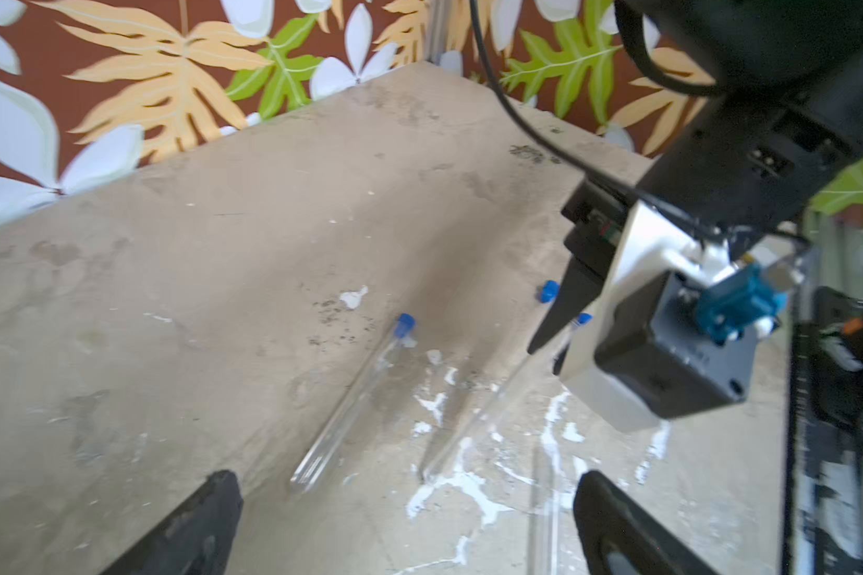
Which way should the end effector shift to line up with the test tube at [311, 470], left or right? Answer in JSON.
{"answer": "left"}
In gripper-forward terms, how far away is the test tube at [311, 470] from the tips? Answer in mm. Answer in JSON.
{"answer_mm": 110}
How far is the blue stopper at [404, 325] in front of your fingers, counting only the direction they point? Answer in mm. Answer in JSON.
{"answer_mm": 214}
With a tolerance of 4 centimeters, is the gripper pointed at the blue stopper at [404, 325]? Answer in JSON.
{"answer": false}
